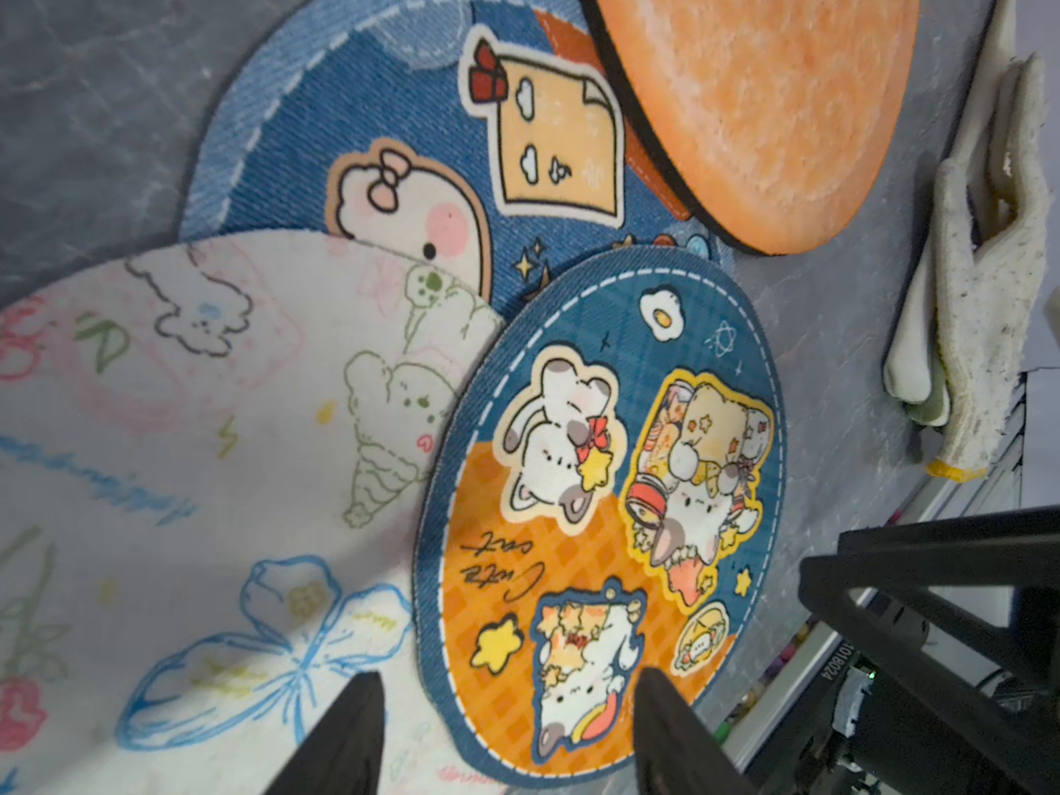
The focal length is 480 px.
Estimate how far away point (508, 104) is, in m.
0.124
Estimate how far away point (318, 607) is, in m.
0.117
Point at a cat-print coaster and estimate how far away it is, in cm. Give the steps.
Position in the image: (600, 522)
Edges: (535, 786), (667, 250)
Size in the image = √((667 − 535)² + (786 − 250)²) = 552 px
Actual size ≈ 17.1 cm
Depth = focal length × actual size ÷ size in the image = 480 × 17.1 ÷ 552 = 14.9 cm
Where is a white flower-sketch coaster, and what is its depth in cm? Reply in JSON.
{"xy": [100, 486], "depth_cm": 9.2}
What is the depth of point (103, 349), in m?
0.090
